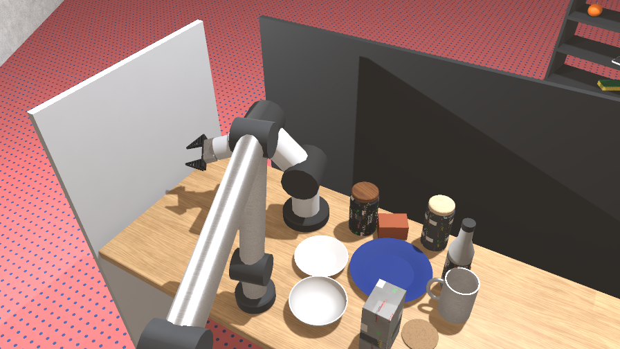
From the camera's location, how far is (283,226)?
1.435 metres

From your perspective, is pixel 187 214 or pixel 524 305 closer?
pixel 524 305

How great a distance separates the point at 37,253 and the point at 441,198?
1915 millimetres

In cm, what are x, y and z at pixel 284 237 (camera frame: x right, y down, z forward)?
(-7.2, 18.1, 140.0)

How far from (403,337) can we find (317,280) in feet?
0.819

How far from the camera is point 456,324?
1178 mm

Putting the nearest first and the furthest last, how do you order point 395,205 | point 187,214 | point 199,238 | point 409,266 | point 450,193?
point 199,238 < point 409,266 < point 187,214 < point 450,193 < point 395,205

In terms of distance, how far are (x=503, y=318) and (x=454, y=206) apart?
294 millimetres

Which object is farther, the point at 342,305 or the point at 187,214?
the point at 187,214

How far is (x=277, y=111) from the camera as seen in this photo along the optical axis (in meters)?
1.289

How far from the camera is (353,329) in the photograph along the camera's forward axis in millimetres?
1172

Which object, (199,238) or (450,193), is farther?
(450,193)

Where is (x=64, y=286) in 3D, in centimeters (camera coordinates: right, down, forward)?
(-106.5, 48.5, 212.9)

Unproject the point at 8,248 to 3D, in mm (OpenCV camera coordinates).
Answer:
(-1412, 349, 2298)

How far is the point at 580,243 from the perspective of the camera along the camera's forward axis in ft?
5.104

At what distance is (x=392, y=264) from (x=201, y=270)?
674 mm

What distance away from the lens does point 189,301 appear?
73.8 centimetres

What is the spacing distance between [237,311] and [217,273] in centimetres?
46.2

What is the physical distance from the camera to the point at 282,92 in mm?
1854

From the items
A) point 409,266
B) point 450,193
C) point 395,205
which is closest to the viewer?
point 409,266

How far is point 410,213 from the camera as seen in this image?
1868 mm

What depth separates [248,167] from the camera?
94.4 centimetres

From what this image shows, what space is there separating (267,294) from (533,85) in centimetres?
91.0
